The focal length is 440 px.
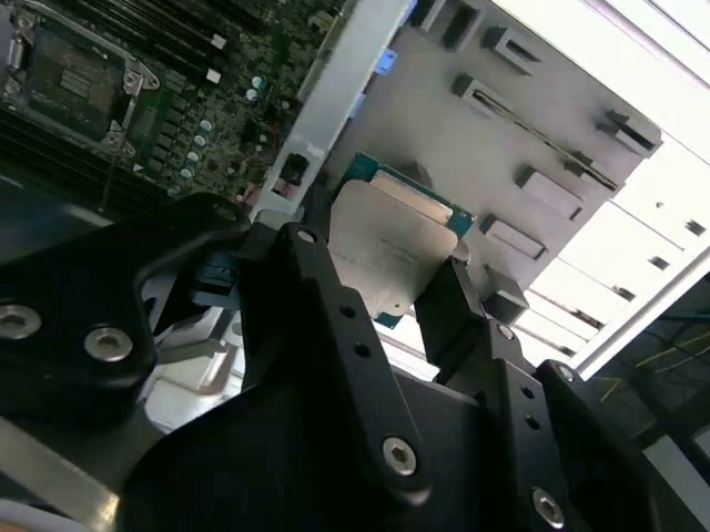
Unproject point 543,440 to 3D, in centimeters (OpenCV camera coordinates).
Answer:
(3.5, 3.3, 8.0)

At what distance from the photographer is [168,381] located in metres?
0.242

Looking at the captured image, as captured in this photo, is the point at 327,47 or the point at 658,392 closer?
the point at 327,47

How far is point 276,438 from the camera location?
2.58 inches

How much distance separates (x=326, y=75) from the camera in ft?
0.537

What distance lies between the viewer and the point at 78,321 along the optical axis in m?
0.062

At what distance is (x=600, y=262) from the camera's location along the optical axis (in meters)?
0.394

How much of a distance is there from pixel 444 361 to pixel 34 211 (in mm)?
333

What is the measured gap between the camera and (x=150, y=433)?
0.062 m

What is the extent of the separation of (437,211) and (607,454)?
0.078m

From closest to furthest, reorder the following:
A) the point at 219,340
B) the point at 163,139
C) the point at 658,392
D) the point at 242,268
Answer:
the point at 242,268
the point at 219,340
the point at 163,139
the point at 658,392

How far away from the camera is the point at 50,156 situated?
12.95 inches

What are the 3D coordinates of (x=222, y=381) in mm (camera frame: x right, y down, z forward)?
(-78, 70, 259)

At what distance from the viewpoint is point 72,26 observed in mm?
288

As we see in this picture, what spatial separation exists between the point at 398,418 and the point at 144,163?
329 millimetres

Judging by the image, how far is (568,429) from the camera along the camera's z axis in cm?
10.1

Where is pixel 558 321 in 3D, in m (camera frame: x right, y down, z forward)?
(0.200, 0.057, 0.427)

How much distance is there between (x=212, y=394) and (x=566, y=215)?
296mm

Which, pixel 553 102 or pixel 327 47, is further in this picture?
pixel 553 102

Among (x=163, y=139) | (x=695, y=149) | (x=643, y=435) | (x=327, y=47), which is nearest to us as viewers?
(x=327, y=47)

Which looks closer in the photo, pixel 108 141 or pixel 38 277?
pixel 38 277

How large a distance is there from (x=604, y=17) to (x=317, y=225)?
11.74 inches
